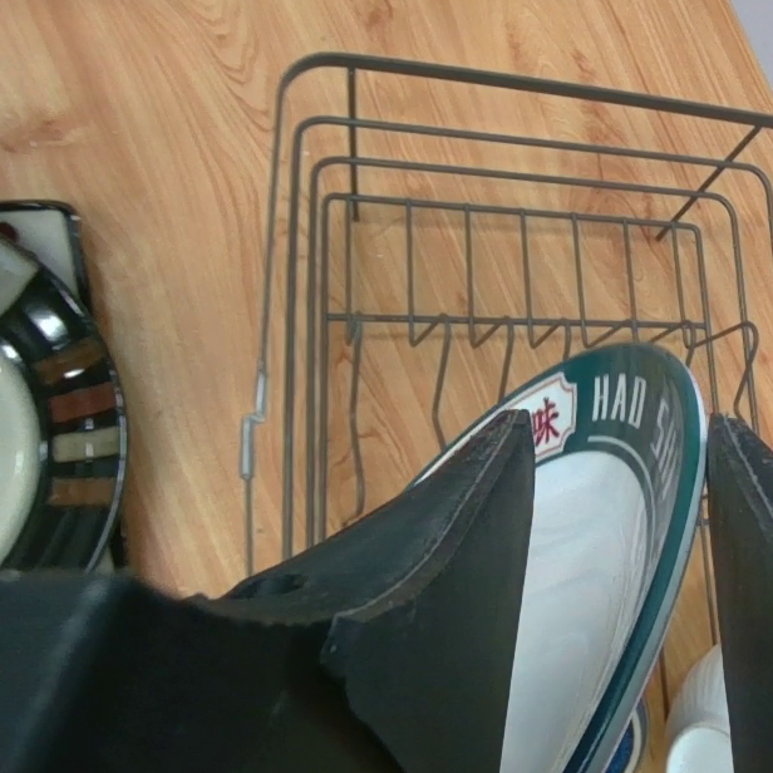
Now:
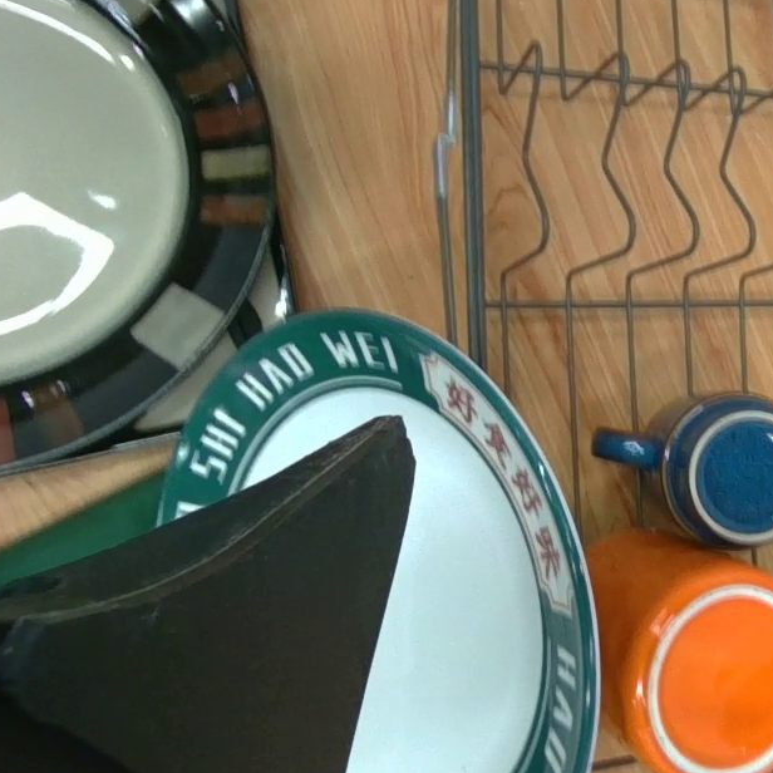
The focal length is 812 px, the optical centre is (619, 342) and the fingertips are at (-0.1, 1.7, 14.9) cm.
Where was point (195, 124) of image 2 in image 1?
[50, 409]
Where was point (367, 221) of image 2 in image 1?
[219, 481]
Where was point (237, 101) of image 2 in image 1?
[90, 383]
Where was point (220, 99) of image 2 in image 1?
[74, 382]
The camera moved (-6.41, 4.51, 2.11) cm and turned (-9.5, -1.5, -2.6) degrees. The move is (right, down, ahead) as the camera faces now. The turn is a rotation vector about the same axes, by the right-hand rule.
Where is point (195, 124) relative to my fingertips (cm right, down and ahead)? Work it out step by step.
In image 1: (50, 409)
Lens distortion: small
Corrected for the turn = (50, 409) rotated by (9.5, 1.5, 2.6) degrees = (80, 249)
Disparity in y = 249 - 124 = 125 px
Pixels from centre = 249 - 342 = -93 px
Depth = (focal length × move down - pixels from centre × move ahead) / disparity = (812 × 4.51 - (-93) × 2.11) / 125 = (3662.12 - (-196.23)) / 125 = 3858.35 / 125 = 30.9 cm
Right of the camera ≈ -16.3 cm
Down from the camera ≈ -8.4 cm
Offset = (right, down, depth) - fingertips = (-16.3, -8.4, 30.9) - (-0.1, 1.7, 14.9) = (-16.2, -10.1, 16.0) cm
Between the fingers? no
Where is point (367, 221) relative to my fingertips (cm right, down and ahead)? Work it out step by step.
In image 1: (219, 481)
Lens distortion: small
Corrected for the turn = (219, 481) rotated by (9.5, 1.5, 2.6) degrees = (247, 327)
Disparity in x = 247 - 367 = -120 px
Pixels from centre = 247 - 619 = -372 px
Depth = (focal length × move right - pixels from centre × move ahead) / disparity = (812 × (-6.41) - (-372) × 2.11) / (-120) = (-5204.92 - (-784.92)) / (-120) = -4420 / (-120) = 36.8 cm
Right of the camera = (x - centre x) × depth / focal length = (367 - 619) × 36.8 / 812 = -11.4 cm
Down from the camera = (y - centre y) × depth / focal length = (221 - 342) × 36.8 / 812 = -5.5 cm
Offset = (right, down, depth) - fingertips = (-11.4, -5.5, 36.8) - (-0.1, 1.7, 14.9) = (-11.3, -7.2, 21.9) cm
Between the fingers? no
